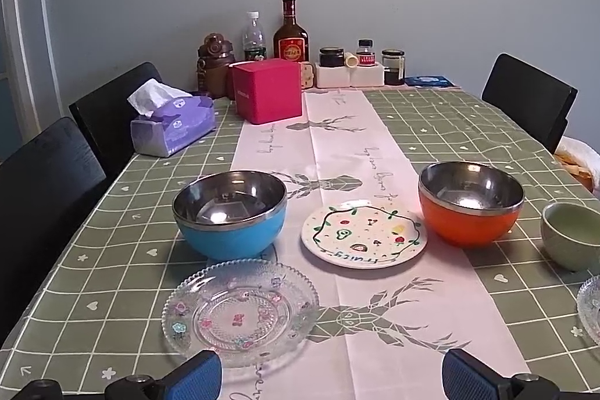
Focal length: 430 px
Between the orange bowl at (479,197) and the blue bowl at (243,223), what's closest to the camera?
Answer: The blue bowl is the nearer one.
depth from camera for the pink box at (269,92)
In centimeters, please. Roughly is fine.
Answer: Somewhere near 87 centimeters.
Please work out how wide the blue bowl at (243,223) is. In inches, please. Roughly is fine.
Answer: Close to 5 inches.
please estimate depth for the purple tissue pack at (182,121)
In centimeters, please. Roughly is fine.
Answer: The camera is 77 centimeters from the purple tissue pack at (182,121).
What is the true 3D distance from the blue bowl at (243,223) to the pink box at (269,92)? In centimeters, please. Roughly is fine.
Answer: 54 centimeters
